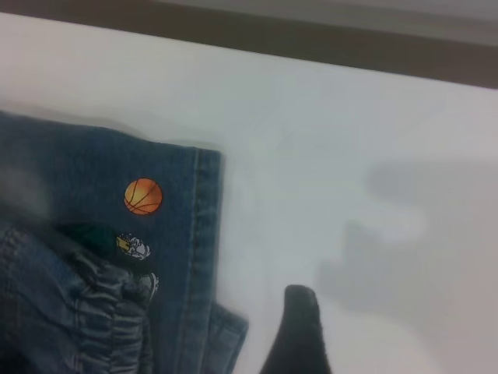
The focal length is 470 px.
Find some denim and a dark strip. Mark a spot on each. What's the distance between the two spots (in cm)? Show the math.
Denim: at (68, 174), depth ~ 37.6 cm
Dark strip: at (443, 60), depth ~ 37.7 cm
Difference across the image ~ 31.0 cm
Depth difference = 37.7 - 37.6 = 0.1 cm
Total distance = sqrt(difference across the image**2 + depth difference**2) = sqrt(31.0**2 + 0.1**2) = 31.0 cm
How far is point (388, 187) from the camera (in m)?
0.359
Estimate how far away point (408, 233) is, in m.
0.353
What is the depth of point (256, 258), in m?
0.367
